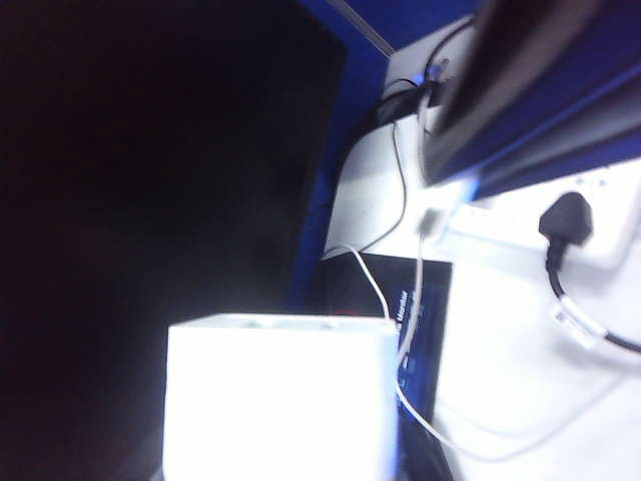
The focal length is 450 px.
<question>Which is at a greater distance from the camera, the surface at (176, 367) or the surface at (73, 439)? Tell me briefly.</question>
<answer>It's the surface at (73, 439).</answer>
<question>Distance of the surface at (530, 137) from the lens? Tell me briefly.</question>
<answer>Roughly 62 millimetres.</answer>
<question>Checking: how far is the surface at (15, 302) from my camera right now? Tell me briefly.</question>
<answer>Roughly 261 millimetres from the viewpoint.</answer>
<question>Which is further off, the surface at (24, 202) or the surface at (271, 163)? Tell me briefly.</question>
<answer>The more distant is the surface at (271, 163).</answer>
